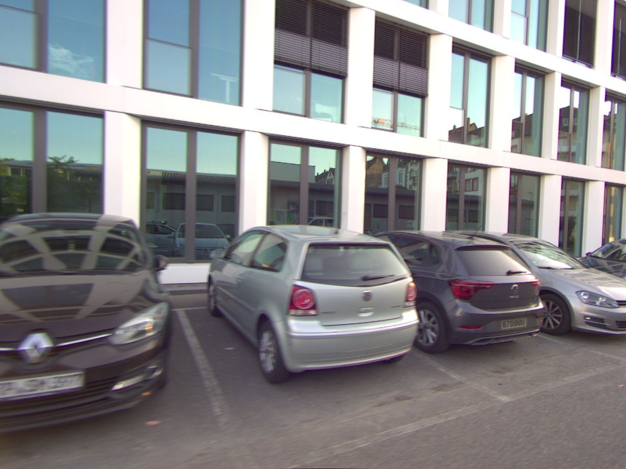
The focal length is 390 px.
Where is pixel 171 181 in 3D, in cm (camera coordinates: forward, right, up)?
(2425, -878, 313)

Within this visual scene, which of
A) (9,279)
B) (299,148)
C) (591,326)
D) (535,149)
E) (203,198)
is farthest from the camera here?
(203,198)

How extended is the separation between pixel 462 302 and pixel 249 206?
554 cm

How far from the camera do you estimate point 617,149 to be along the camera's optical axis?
52.3ft

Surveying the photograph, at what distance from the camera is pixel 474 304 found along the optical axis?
4450 mm

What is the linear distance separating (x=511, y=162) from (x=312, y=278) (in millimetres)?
11405

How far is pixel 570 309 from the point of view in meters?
5.64

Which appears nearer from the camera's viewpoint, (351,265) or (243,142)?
(351,265)

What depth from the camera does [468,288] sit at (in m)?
4.43

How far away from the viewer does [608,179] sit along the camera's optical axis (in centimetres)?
1485

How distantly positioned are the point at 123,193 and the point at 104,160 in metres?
0.67

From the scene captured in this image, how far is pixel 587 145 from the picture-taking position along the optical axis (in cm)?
1447

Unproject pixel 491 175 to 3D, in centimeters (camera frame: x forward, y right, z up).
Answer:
(1222, 574, 182)

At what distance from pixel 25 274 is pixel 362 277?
2898 mm

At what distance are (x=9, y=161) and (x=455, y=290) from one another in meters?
46.7

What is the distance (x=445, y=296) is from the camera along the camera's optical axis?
4.53 m

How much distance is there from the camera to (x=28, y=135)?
727cm

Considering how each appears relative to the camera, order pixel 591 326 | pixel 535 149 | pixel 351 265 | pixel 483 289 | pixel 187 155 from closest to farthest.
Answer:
1. pixel 351 265
2. pixel 483 289
3. pixel 591 326
4. pixel 187 155
5. pixel 535 149

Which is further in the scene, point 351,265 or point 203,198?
point 203,198

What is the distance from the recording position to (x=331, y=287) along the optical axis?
3.50 m

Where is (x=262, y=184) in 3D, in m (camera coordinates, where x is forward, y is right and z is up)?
(9.04, -1.17, 1.12)

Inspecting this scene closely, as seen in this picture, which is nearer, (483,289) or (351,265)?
(351,265)

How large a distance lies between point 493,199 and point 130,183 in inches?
411
